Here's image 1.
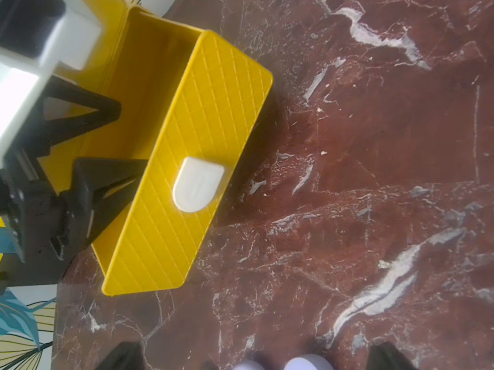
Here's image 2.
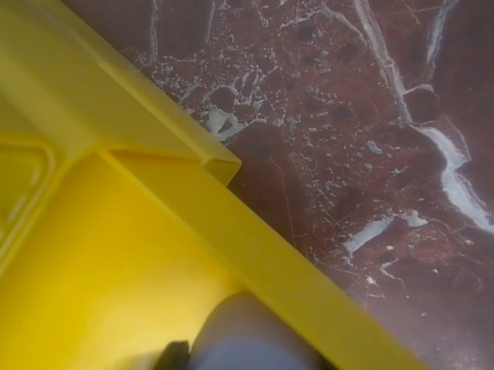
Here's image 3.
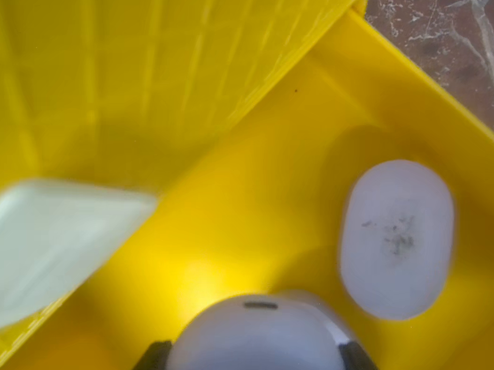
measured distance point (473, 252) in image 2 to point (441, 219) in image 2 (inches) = 1
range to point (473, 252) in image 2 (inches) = 7
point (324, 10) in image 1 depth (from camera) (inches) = 12
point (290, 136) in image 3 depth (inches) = 6
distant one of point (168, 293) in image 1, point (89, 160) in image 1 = point (168, 293) in image 1
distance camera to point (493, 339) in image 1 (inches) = 7
